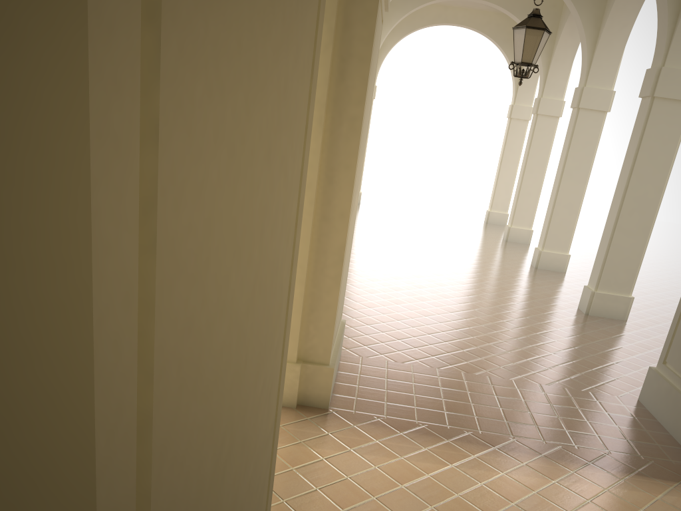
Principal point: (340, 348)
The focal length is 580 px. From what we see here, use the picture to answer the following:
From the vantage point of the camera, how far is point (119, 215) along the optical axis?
55 cm

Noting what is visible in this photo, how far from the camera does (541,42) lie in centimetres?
730

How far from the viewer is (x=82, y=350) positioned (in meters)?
0.54

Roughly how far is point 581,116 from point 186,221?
14.0 metres

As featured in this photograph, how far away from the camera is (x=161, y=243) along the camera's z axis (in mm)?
668

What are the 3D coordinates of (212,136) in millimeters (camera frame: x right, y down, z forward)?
(-175, -291, 798)

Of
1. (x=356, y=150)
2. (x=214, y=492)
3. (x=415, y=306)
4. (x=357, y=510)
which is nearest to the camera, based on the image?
(x=214, y=492)

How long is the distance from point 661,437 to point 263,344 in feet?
18.6

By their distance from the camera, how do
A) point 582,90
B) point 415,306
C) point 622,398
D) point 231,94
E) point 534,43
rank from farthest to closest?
point 582,90 > point 415,306 > point 534,43 > point 622,398 > point 231,94

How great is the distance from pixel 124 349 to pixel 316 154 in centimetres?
435

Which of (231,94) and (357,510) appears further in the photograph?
(357,510)

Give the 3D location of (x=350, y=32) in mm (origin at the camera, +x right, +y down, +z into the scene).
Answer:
(74, -2405, 4441)

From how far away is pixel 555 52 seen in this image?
609 inches

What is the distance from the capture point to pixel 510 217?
57.4ft

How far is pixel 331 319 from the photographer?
5239 millimetres

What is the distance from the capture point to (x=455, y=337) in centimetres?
805

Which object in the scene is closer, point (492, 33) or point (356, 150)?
point (356, 150)

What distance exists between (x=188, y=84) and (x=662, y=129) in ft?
34.4

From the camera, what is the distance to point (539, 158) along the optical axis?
653 inches

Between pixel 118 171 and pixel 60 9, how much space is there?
0.43ft

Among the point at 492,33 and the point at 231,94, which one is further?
the point at 492,33

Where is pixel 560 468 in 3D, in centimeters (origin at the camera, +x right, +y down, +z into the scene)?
(190, 103, 503)

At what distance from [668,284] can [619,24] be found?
19.7 feet
